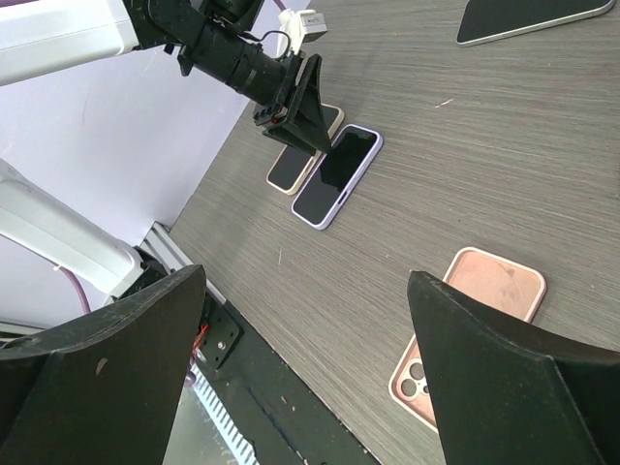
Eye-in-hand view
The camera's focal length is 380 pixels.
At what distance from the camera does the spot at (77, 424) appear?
Approximately 2.8 inches
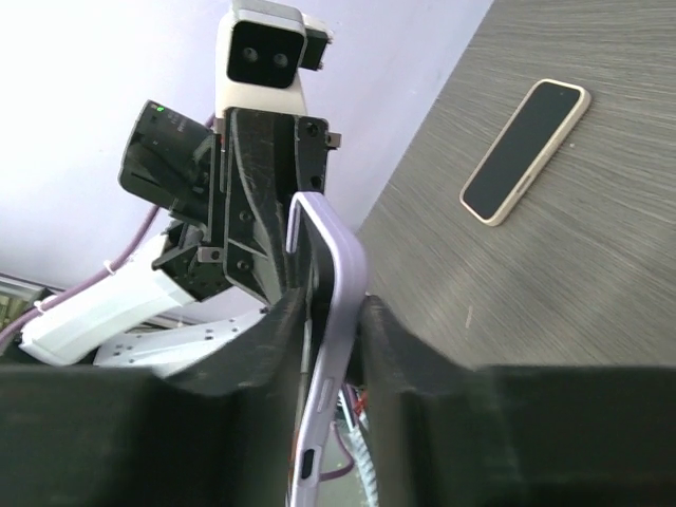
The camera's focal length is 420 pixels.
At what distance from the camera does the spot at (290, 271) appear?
Approximately 7.7 inches
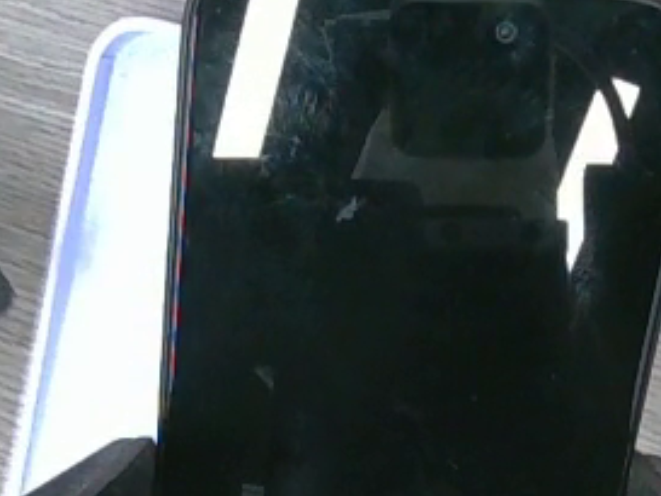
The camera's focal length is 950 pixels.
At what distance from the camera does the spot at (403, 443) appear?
Approximately 5.4 inches
